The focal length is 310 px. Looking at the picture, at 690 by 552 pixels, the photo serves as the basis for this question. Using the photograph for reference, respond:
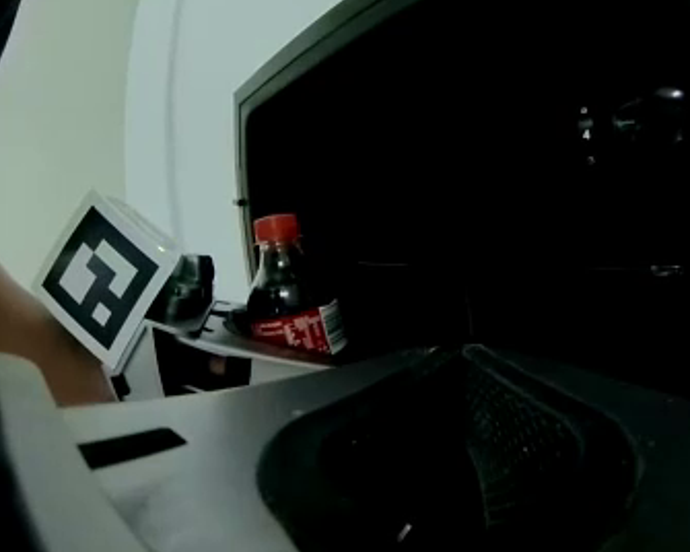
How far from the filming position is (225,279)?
728mm

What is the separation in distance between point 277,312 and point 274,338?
0.016 meters

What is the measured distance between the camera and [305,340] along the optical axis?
0.203 metres

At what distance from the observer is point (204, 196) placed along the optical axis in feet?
2.264

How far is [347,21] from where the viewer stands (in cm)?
14.8

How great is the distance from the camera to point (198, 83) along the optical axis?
63.8 centimetres

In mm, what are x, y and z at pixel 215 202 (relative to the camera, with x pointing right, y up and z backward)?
(-289, 147, -696)

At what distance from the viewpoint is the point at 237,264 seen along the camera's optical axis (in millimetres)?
725

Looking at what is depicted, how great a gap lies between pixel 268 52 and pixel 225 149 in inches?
9.75

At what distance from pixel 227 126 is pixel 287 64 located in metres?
0.537

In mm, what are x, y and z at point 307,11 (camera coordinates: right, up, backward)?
(-144, 632, -629)

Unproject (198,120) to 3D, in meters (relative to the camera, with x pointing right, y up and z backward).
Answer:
(-0.345, 0.318, -0.656)

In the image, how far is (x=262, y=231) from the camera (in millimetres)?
212

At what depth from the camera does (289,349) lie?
202 millimetres

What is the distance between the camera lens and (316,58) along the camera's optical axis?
0.178 m
